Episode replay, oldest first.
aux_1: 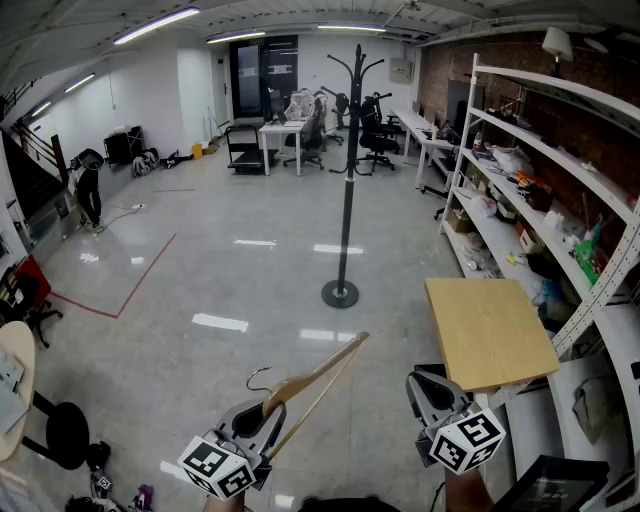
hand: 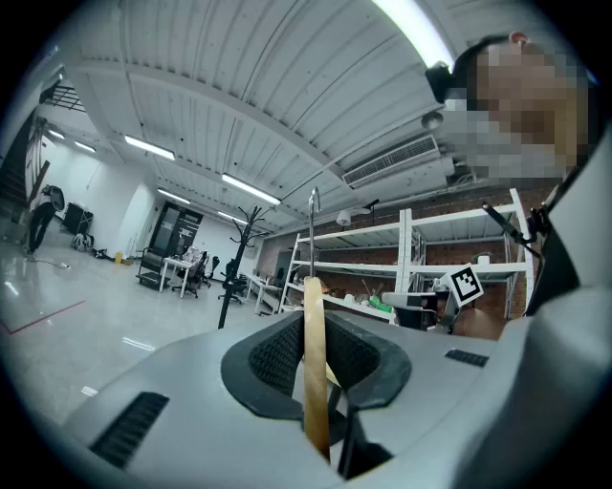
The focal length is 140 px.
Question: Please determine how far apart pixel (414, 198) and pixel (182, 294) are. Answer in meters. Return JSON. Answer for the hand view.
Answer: {"result_m": 4.67}

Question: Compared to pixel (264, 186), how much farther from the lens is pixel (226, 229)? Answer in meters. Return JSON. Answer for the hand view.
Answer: {"result_m": 2.57}

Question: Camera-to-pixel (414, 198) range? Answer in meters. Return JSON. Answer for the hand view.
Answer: {"result_m": 1.70}

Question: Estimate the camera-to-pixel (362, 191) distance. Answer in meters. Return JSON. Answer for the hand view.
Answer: {"result_m": 2.01}

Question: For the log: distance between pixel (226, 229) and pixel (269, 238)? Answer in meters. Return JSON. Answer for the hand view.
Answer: {"result_m": 1.89}

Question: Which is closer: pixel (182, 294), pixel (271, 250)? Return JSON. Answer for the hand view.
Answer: {"result": "pixel (182, 294)"}

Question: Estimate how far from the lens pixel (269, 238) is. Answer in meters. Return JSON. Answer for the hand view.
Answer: {"result_m": 6.17}

